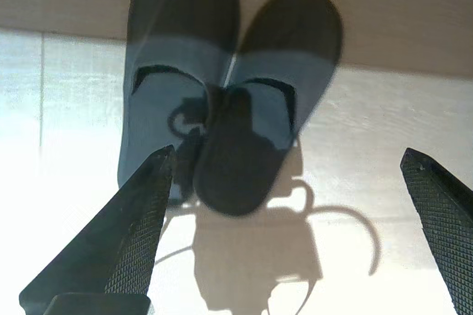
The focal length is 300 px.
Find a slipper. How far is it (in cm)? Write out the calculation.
Position in the image: (288, 55)
Opposite edges: (229, 86), (305, 120)
Apparent size = sqrt((305 - 229)^2 + (120 - 86)^2) = 83 px
Real size: about 9.3 cm
Distance = focal length * real size / apparent size = 300 * 9.3 / 83 = 33.6 cm
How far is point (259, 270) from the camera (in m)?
0.335
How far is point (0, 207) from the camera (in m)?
0.273
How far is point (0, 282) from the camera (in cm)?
27.3
